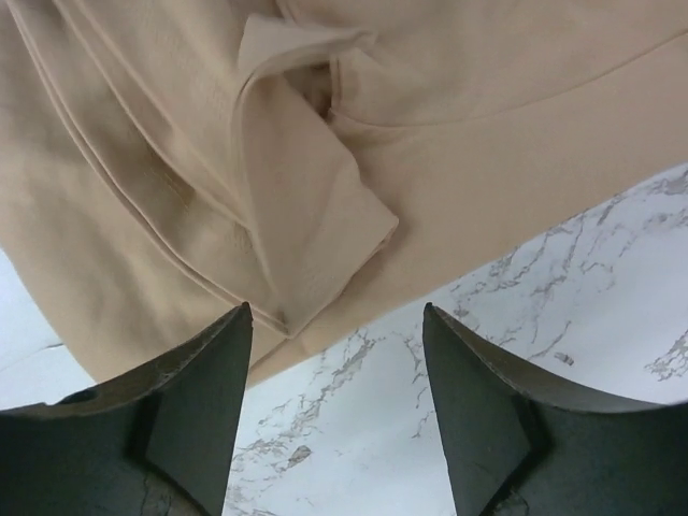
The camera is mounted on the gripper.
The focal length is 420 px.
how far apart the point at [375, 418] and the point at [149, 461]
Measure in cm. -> roughly 16.2 cm
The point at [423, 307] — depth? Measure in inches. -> Estimated at 8.3 in.
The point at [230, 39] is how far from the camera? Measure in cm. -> 14.6 cm, roughly.
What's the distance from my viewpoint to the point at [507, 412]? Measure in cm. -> 7.5 cm from the camera.
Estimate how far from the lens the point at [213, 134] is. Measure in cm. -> Its depth is about 15.2 cm.
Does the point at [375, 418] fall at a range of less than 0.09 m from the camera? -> No
